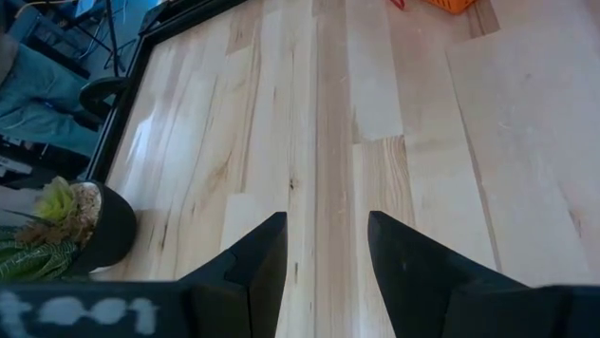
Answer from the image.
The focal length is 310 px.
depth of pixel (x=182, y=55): 19.2 inches
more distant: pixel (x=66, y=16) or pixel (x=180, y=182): pixel (x=66, y=16)
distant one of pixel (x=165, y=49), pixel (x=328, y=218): pixel (x=165, y=49)
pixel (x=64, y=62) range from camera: 112.0 inches
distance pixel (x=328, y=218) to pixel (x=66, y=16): 172.6 inches
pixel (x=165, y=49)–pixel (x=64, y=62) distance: 123.4 inches
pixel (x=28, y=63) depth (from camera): 54.1 inches
